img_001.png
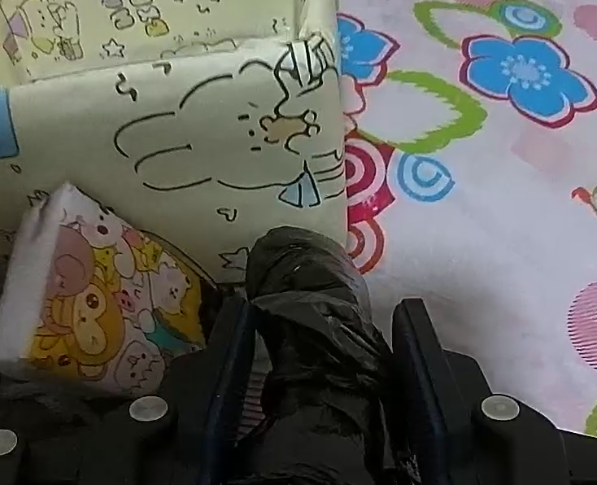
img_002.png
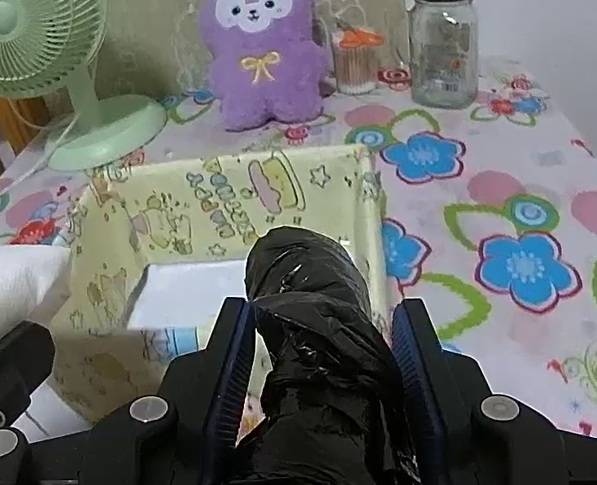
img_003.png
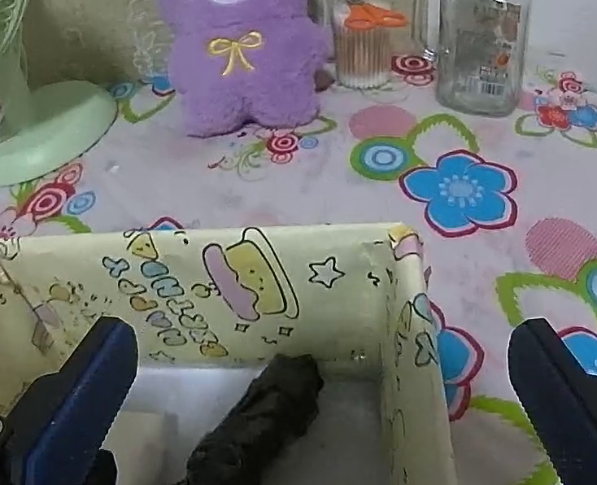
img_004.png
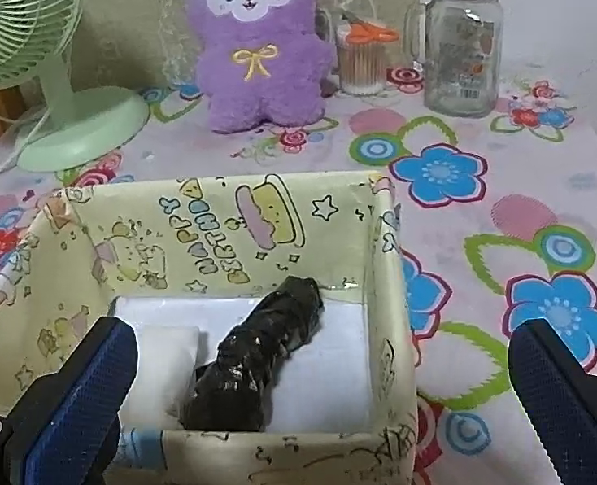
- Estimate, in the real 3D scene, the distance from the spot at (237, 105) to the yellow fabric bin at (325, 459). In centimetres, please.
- 39.4 centimetres.
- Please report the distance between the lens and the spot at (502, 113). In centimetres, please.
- 47.8 centimetres.
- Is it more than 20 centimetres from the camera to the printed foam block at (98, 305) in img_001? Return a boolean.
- False
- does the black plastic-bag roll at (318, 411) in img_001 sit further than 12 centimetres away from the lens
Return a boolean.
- False
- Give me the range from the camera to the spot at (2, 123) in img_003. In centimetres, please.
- 44.6 centimetres.
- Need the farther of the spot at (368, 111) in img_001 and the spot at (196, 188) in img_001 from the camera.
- The spot at (368, 111) in img_001.
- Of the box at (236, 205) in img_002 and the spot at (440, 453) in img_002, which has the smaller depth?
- The spot at (440, 453) in img_002.
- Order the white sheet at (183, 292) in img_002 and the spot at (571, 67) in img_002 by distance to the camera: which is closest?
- The white sheet at (183, 292) in img_002.
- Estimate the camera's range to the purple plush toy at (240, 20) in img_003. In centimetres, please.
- 37.3 centimetres.
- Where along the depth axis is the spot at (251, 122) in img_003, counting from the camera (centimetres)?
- 43.4 centimetres.
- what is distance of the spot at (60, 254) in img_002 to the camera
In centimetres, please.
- 15.1 centimetres.
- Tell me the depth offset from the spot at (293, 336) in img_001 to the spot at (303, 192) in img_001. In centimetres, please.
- 3.1 centimetres.
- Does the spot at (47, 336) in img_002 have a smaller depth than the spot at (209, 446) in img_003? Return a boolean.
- True
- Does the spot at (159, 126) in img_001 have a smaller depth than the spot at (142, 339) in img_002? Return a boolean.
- True
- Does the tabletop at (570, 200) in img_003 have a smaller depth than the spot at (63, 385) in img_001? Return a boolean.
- False
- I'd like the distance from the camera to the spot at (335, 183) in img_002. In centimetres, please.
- 33.4 centimetres.
